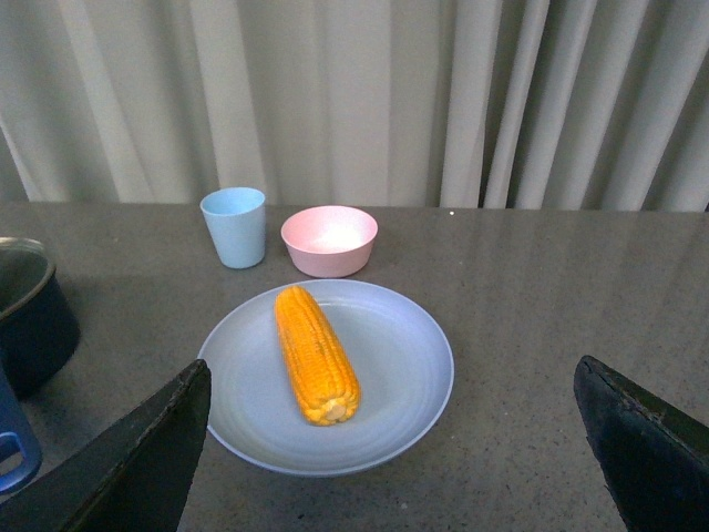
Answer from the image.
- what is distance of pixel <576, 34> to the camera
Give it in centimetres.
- 53.6 cm
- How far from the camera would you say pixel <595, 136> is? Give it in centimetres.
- 62.9 cm
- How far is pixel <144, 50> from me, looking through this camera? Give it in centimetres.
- 59.0 cm
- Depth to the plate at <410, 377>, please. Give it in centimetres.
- 39.8 cm
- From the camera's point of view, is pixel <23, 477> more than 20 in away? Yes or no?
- No
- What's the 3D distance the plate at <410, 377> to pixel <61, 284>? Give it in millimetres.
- 440 mm
